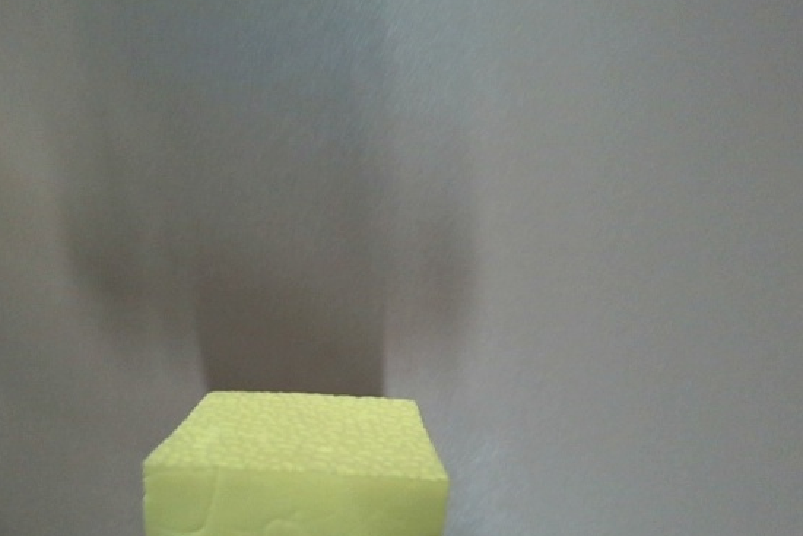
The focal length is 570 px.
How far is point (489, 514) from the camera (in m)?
0.217
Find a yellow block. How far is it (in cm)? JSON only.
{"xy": [295, 506], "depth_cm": 11.2}
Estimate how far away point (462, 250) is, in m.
0.201
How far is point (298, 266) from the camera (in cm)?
20.5
